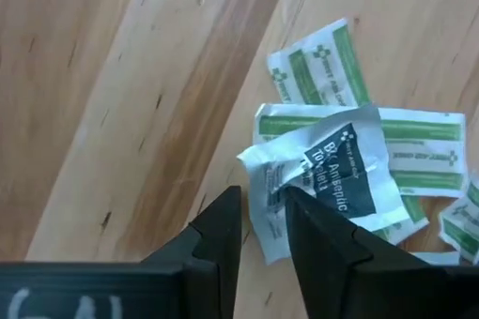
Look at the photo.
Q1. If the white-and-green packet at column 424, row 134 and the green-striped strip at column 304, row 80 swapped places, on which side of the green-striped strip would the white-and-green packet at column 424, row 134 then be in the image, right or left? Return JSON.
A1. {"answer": "left"}

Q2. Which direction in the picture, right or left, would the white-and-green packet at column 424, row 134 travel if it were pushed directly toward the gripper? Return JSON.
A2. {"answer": "left"}

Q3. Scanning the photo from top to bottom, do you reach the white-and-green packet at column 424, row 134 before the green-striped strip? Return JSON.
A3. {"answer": "no"}

